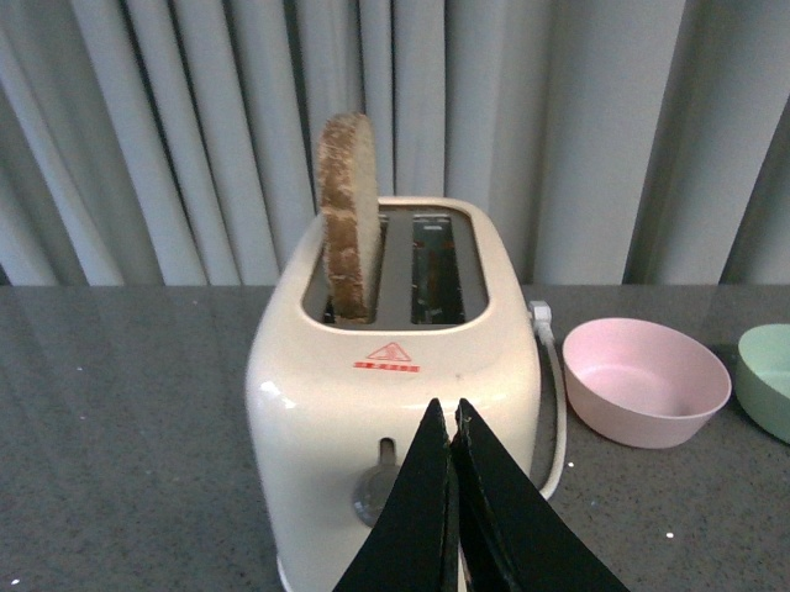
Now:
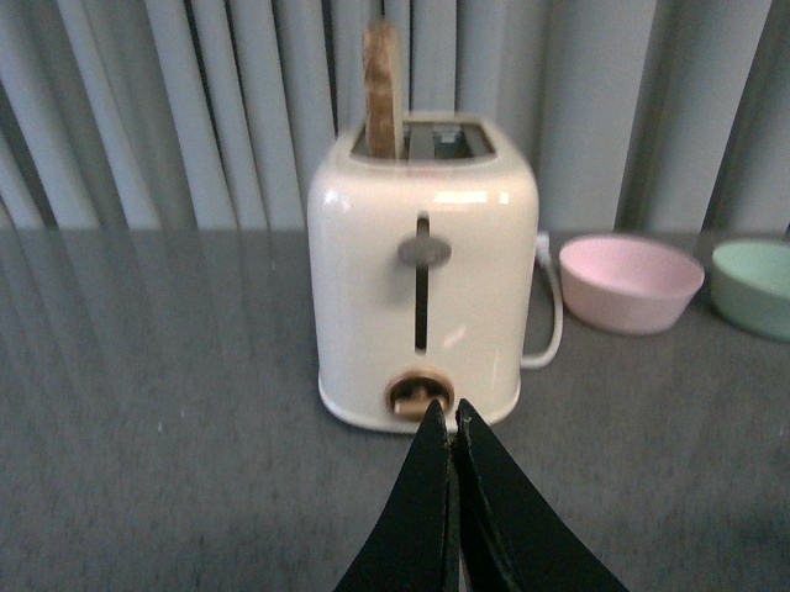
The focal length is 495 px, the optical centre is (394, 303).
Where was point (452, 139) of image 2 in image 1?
[437, 227]
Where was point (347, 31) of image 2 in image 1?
[320, 78]
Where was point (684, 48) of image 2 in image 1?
[703, 93]
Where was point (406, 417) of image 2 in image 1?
out of view
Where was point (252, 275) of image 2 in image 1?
[217, 356]
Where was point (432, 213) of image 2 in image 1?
[399, 430]
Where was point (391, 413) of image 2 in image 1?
out of view
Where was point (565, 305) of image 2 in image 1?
[569, 405]
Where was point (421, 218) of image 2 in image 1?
[385, 438]
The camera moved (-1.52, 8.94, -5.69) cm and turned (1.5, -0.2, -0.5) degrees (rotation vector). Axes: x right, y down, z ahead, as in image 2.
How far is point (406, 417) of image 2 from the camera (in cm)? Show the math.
Same point in image 1: out of view, so can't triangulate
Depth by eye ≈ 27.3 cm
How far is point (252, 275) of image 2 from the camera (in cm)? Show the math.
Same point in image 1: (217, 356)
Lens distortion: small
Without the rotation = (217, 356) rotated by (-1.5, 0.2, 0.5) degrees = (218, 368)
Disparity in y = 368 - 275 = 93 px
Pixels from centre = 368 - 303 = 65 px
Depth = (focal length × move down - pixels from centre × move ahead) / disparity = (495 × 8.94 - 65 × (-5.69)) / 93 = (4425.3 - (-369.85)) / 93 = 4795.15 / 93 = 51.6 cm
